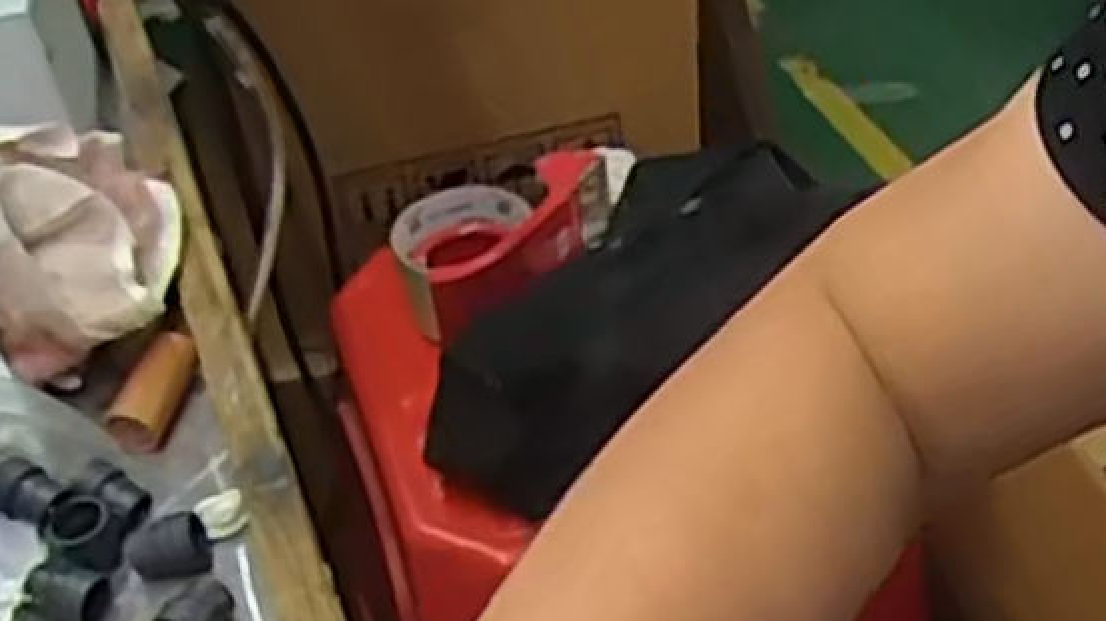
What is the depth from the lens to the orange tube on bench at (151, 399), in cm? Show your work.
Opposite edges: (189, 334), (124, 448)
Physical span parallel to the image plane ~ 5.0 cm
Span in pixels = sqrt((189 - 124)**2 + (448 - 334)**2) = 131 px
Focal length ~ 1420 px
Distance from the camera = focal length * physical span / span in pixels = 1420 * 5.0 / 131 = 54.2 cm
